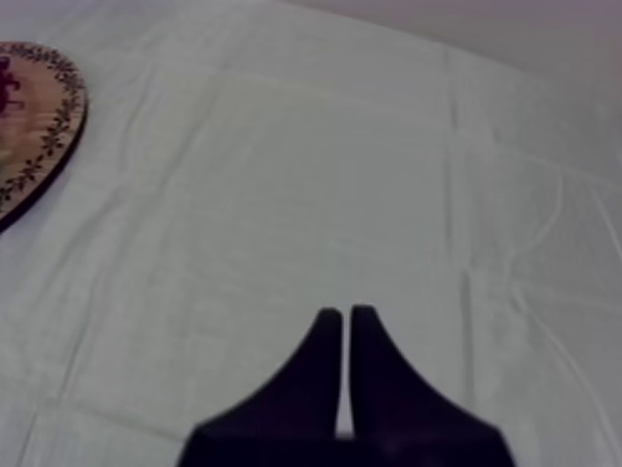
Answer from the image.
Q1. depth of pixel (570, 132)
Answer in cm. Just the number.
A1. 50.7

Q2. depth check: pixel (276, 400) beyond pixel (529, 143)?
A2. No

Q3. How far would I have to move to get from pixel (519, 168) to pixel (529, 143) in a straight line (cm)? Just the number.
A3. 5.4

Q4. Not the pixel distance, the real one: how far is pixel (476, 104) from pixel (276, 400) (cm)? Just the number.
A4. 50.1

